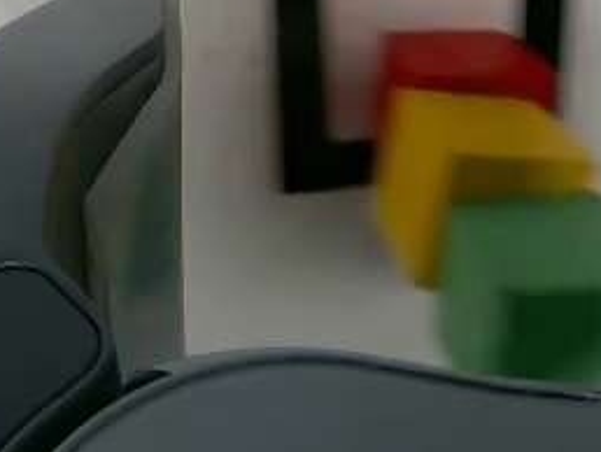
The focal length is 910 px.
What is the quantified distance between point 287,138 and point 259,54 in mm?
32

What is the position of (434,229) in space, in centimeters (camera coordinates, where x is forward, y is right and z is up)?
(24.5, 3.3, 0.0)

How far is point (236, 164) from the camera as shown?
1.006 feet

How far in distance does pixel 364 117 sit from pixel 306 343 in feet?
0.31

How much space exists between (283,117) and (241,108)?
1.5 cm

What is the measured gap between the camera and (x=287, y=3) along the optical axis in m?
0.28

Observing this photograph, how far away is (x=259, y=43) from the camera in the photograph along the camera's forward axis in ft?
0.94

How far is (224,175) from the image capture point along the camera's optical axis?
30.8cm

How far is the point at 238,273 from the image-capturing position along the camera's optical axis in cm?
32.9

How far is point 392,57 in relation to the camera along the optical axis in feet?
0.94

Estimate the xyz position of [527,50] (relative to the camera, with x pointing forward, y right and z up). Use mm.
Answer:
(306, 73, 58)

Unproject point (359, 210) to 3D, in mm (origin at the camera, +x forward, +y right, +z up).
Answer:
(327, 20, 6)

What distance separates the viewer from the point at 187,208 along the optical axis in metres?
0.31

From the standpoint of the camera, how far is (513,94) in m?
0.27

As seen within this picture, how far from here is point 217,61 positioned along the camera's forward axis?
287 mm
